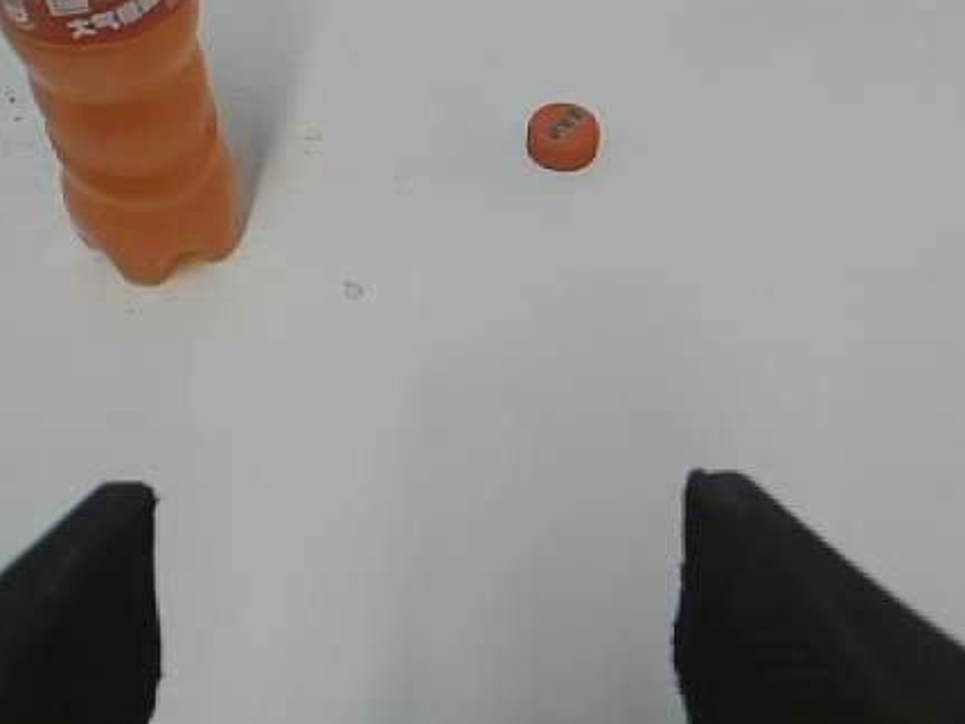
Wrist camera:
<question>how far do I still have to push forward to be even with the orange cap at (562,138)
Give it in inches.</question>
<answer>Roughly 13.5 inches.</answer>
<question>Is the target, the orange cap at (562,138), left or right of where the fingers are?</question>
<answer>The orange cap at (562,138)? right.</answer>
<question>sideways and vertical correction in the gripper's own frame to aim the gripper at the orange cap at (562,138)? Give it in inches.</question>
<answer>Go 2.5 inches right and 1.6 inches down.</answer>
